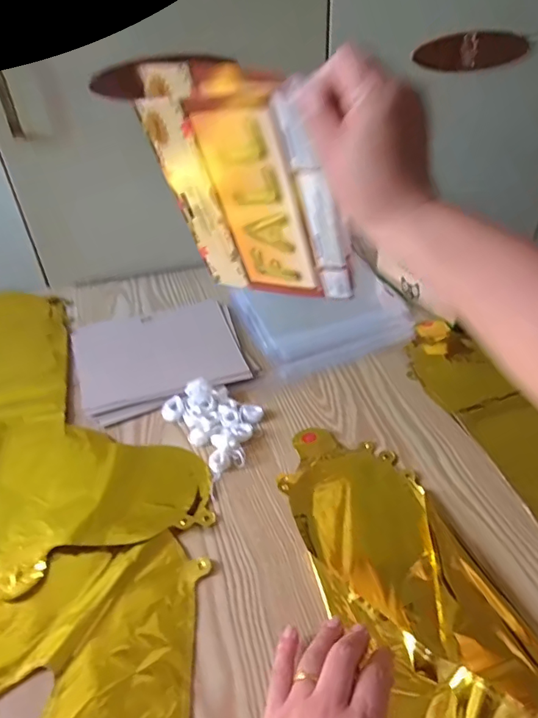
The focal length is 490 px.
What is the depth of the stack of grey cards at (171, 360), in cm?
62.2
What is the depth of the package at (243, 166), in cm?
42.5
